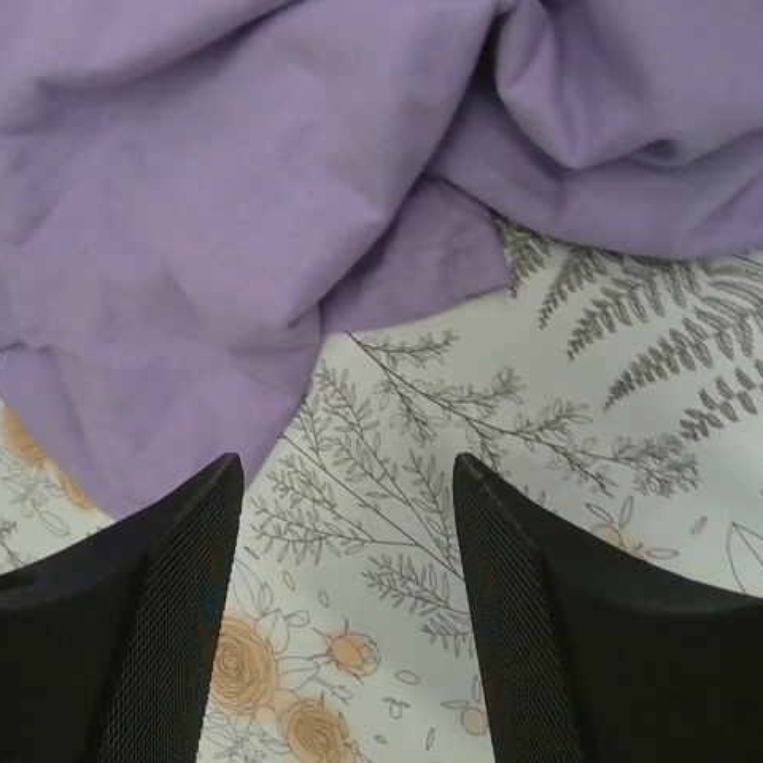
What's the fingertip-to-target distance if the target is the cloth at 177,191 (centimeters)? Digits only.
11.5
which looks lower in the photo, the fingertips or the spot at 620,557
the spot at 620,557
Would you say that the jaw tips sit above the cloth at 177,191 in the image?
no
